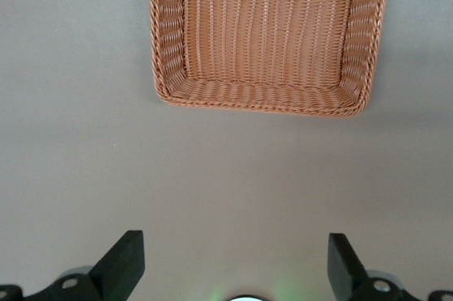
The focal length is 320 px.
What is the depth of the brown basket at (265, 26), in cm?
47.7
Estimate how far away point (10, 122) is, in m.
0.587
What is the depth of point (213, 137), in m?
0.590
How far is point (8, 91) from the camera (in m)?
0.569
